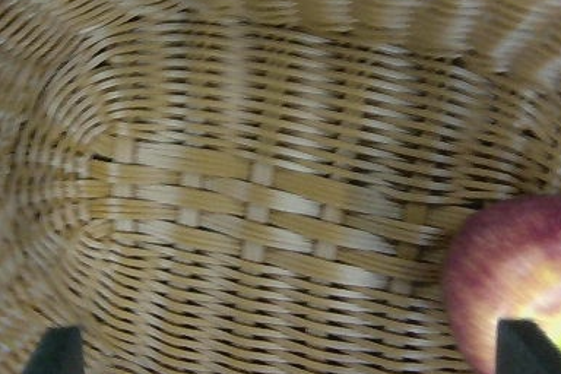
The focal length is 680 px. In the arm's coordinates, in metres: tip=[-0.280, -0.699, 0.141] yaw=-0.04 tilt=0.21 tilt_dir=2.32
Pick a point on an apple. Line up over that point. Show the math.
Apple: pixel (555, 262)
Going straight down, the gripper lands at: (310, 239)
Error right in the picture ≈ 0.084 m
Error up in the picture ≈ 0.001 m
Picture right, in the arm's axes = (cos(yaw), sin(yaw)) = (cos(-0.04), sin(-0.04)) = (0.999, -0.040)
Picture up, in the arm's axes = (-sin(yaw), cos(yaw)) = (0.040, 0.999)
Move = error right · picture right + error up · picture up = 0.084 · (0.999, -0.040) + 0.001 · (0.040, 0.999) = (0.084, -0.002) m
New position = tip + move = (-0.280, -0.699) + (0.084, -0.002) = (-0.196, -0.701) m
Distance to move = √(0.084² + (-0.002)²) = 0.084 m
Lined up before the move (within 0.02 m)? 0.084 ≥ 0.02, so no
